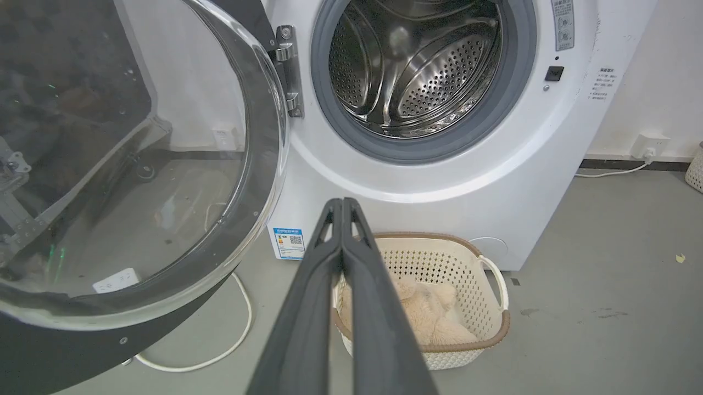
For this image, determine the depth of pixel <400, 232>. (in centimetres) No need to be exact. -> Estimated at 59 centimetres.
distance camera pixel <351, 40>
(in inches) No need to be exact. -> That's 27 inches.
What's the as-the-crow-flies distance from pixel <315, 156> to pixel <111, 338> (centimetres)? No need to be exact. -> I get 38 centimetres.
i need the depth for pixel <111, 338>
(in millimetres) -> Close to 266 millimetres.
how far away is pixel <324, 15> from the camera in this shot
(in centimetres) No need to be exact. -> Roughly 38 centimetres.
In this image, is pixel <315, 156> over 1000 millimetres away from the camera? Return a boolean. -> False
